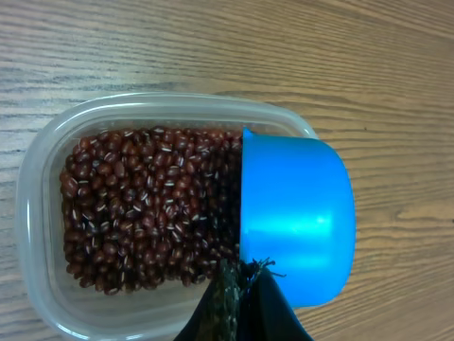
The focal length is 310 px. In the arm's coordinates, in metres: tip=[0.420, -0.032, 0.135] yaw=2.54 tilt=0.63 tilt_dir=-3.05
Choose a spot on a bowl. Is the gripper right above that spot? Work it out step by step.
Bowl: at (144, 315)
Going straight down, the gripper lands at: (175, 224)
Gap right in the image ≈ -0.019 m
Gap up in the image ≈ -0.045 m
Image right, in the arm's axes = (cos(yaw), sin(yaw)) = (cos(2.54), sin(2.54)) = (-0.824, 0.566)
Image up, in the arm's axes = (-sin(yaw), cos(yaw)) = (-0.566, -0.824)
Move = gap right × image right + gap up × image up = -0.019 × (-0.824, 0.566) + (-0.045) × (-0.566, -0.824) = (0.041, 0.026) m
Goal = tip + move = (0.420, -0.032) + (0.041, 0.026) = (0.461, -0.006) m
Distance to move = √(0.041² + 0.026²) = 0.049 m
Lined up (within 0.02 m)? 0.049 ≥ 0.02, so no
